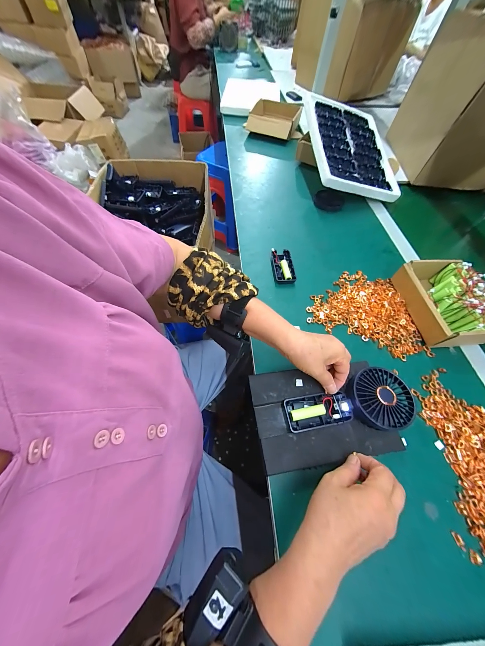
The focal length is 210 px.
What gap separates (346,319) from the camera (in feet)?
1.374

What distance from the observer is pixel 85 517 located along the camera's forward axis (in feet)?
0.488

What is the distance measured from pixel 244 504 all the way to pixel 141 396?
17.73 inches

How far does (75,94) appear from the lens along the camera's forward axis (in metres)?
1.739

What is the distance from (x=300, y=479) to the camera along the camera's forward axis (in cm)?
29.9

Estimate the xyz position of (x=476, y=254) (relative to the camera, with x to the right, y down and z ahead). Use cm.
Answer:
(74.5, -21.8, 67.3)

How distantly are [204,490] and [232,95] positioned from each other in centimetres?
153.9

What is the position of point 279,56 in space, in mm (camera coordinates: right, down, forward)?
(232, -1687, 1334)

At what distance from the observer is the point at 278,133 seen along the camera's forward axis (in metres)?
0.771

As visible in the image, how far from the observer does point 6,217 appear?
0.138 meters

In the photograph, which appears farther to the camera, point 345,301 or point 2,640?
point 345,301

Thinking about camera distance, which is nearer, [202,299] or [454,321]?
[202,299]

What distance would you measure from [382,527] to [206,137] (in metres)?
2.256

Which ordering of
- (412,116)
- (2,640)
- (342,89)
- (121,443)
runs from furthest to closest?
(342,89) → (412,116) → (121,443) → (2,640)

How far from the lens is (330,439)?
0.964 ft

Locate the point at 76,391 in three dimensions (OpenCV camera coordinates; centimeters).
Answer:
(-12.4, 5.1, 15.8)

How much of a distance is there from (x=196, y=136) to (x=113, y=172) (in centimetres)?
157.9

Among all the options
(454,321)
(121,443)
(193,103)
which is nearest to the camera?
(121,443)

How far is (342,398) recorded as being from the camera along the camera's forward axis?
318 millimetres

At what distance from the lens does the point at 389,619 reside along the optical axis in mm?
235

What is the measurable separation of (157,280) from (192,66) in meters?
2.233

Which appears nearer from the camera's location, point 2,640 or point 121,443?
point 2,640

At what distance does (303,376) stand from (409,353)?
8.65 inches
